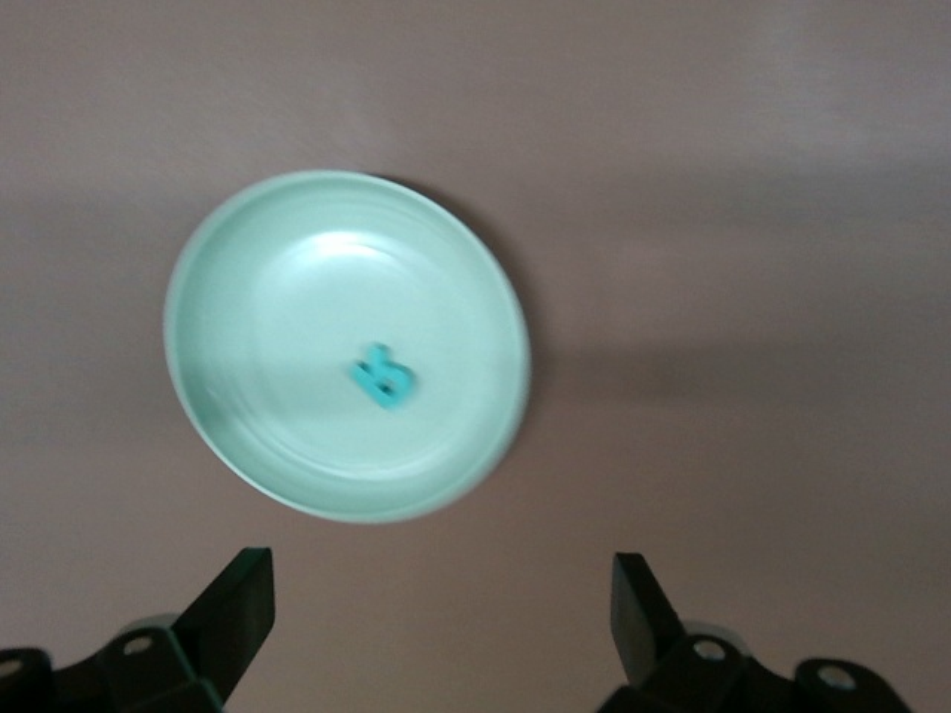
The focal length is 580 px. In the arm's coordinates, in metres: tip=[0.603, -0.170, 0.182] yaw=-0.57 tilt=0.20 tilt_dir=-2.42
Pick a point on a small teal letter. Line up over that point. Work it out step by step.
Small teal letter: at (384, 378)
Where the gripper would land: (478, 388)
Error right in the picture ≈ -0.053 m
Error up in the picture ≈ 0.007 m
Picture right, in the arm's axes = (cos(yaw), sin(yaw)) = (cos(-0.57), sin(-0.57)) = (0.842, -0.540)
Picture up, in the arm's axes = (-sin(yaw), cos(yaw)) = (0.540, 0.842)
Move = error right × picture right + error up × picture up = -0.053 × (0.842, -0.540) + 0.007 × (0.540, 0.842) = (-0.041, 0.035) m
Target = tip + move = (0.603, -0.170) + (-0.041, 0.035) = (0.562, -0.135) m
Length of the move = √((-0.041)² + 0.035²) = 0.054 m
Already lined up (within 0.02 m)? 0.054 ≥ 0.02, so no
